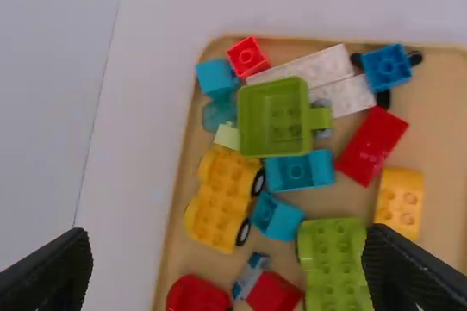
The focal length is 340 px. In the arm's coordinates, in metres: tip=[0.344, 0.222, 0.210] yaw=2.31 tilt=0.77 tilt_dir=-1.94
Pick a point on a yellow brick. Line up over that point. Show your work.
Yellow brick: pixel (400, 202)
Spot straight below the gripper: (329, 212)
Offset right in the picture ≈ 0.058 m
Offset up in the picture ≈ 0.009 m
Picture right, in the arm's axes = (cos(yaw), sin(yaw)) = (cos(2.31), sin(2.31)) = (-0.674, 0.739)
Picture up, in the arm's axes = (-sin(yaw), cos(yaw)) = (-0.739, -0.674)
Move = offset right × picture right + offset up × picture up = 0.058 × (-0.674, 0.739) + 0.009 × (-0.739, -0.674) = (-0.046, 0.037) m
Target = tip + move = (0.344, 0.222) + (-0.046, 0.037) = (0.298, 0.259) m
Length of the move = √((-0.046)² + 0.037²) = 0.059 m
Lined up before moving (within 0.02 m)? 0.059 ≥ 0.02, so no
